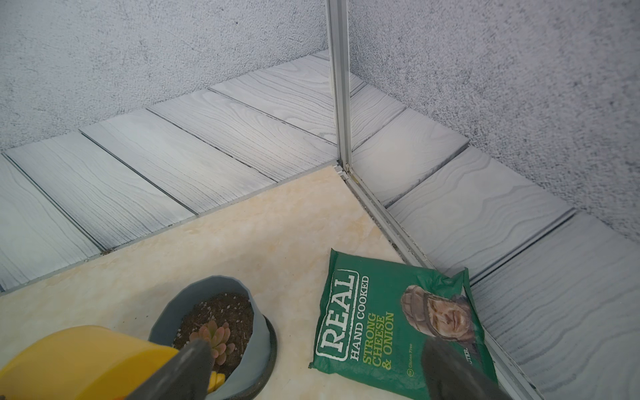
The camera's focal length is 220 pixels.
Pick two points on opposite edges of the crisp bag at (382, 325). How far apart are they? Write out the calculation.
True size ≈ 23.6 cm
Opposite edges: (319, 316), (483, 340)
Size in pixels = √((483 - 319)² + (340 - 316)²) = 166 px
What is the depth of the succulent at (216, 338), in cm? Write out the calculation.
True size ≈ 5.0 cm
Opposite edges: (202, 325), (231, 353)
Size in pixels = √((231 - 202)² + (353 - 325)²) = 40 px
Distance = focal length · true size / size in pixels = 220 · 5.0 / 40 = 27.5 cm
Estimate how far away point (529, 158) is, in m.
0.24
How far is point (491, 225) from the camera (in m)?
0.31
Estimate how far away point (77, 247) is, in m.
0.53
